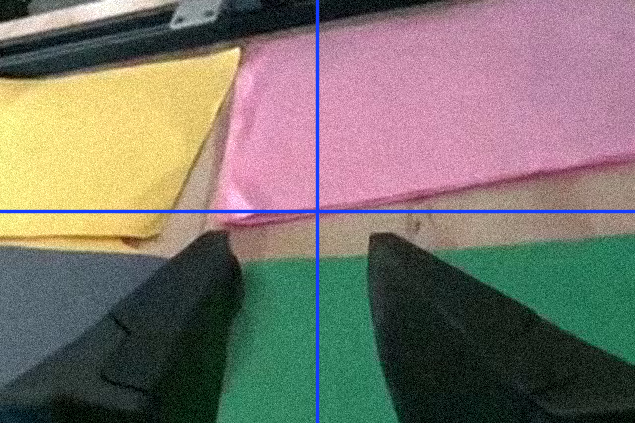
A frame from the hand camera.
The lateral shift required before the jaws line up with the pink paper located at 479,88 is 6 inches to the right.
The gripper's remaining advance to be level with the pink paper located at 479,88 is 14 inches.
